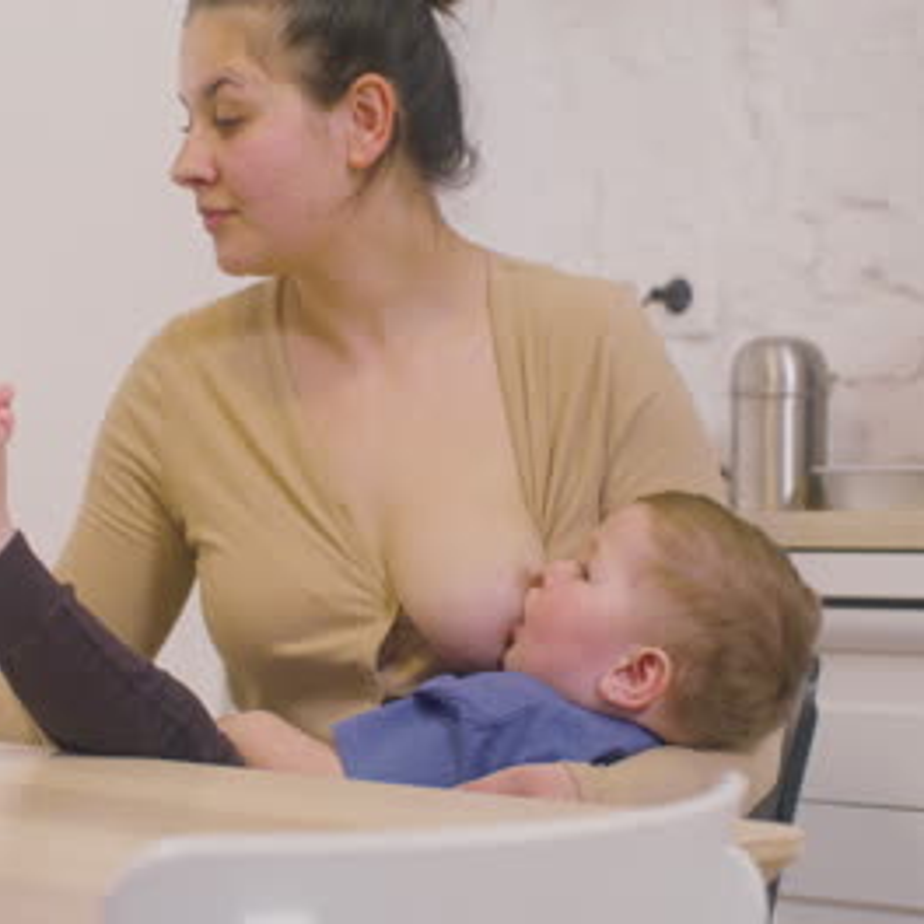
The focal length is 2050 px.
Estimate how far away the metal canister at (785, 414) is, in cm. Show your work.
Edges: (778, 335), (774, 511)
Actual size ≈ 22.8 cm
Size in the image = √((778 - 774)² + (511 - 335)²) = 176 px
Depth = focal length · actual size / size in the image = 2050 · 22.8 / 176 = 265.6 cm
